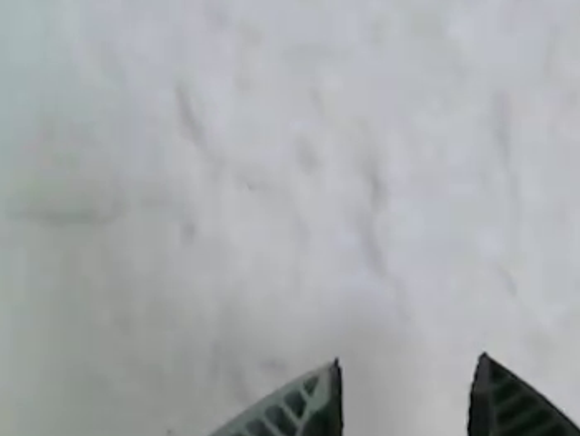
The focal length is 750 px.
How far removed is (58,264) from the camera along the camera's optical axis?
179mm

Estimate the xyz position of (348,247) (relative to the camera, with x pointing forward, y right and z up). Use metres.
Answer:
(0.156, 0.012, -0.006)

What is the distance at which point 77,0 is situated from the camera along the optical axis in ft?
0.602

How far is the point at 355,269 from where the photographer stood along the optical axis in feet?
0.508

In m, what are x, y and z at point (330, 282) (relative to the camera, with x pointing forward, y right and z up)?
(0.156, 0.008, -0.013)

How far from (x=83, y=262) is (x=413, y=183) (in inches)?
3.06

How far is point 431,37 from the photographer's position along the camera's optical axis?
0.153 metres

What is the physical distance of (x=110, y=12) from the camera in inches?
7.09

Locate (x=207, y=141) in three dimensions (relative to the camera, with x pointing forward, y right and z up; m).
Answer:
(0.169, -0.018, 0.017)

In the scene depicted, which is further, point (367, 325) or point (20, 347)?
point (20, 347)

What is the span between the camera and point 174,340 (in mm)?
168

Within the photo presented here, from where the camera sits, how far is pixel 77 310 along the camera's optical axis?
17.7cm

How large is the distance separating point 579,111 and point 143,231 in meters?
0.096

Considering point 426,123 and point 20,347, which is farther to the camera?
point 20,347

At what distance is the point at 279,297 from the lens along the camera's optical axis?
16.0 cm

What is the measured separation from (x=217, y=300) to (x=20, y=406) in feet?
0.179

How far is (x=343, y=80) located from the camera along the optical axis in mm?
159

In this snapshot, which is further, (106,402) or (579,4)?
(106,402)
